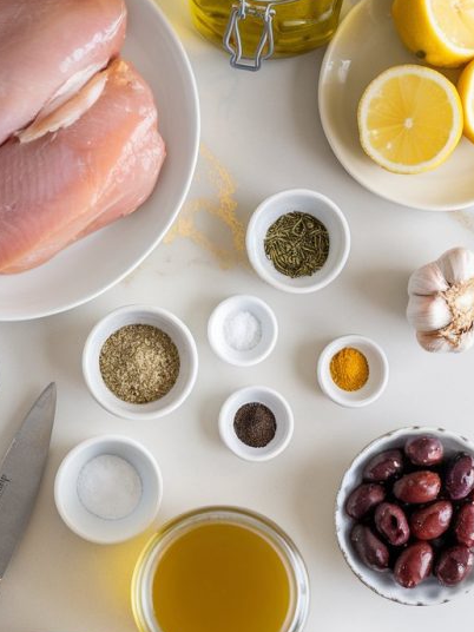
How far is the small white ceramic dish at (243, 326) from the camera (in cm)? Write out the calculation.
Endpoints: (242, 294), (242, 367)
Actual span ≈ 4.4 cm
Apparent span = 367 − 294 = 73 px
Focal length ≈ 1440 px
Depth = focal length × actual span ÷ apparent span = 1440 × 4.4 ÷ 73 = 86.8 cm
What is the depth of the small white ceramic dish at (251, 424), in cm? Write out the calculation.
Endpoints: (218, 424), (293, 424)
Actual span ≈ 4.6 cm
Apparent span = 293 − 218 = 75 px
Depth = focal length × actual span ÷ apparent span = 1440 × 4.6 ÷ 75 = 88.3 cm
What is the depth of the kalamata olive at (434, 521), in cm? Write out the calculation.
Endpoints: (431, 503), (431, 542)
Actual span ≈ 2.2 cm
Apparent span = 542 − 503 = 39 px
Depth = focal length × actual span ÷ apparent span = 1440 × 2.2 ÷ 39 = 81.2 cm
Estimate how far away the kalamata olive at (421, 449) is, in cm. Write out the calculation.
Endpoints: (403, 450), (444, 450)
Actual span ≈ 2.3 cm
Apparent span = 444 − 403 = 41 px
Depth = focal length × actual span ÷ apparent span = 1440 × 2.3 ÷ 41 = 80.8 cm
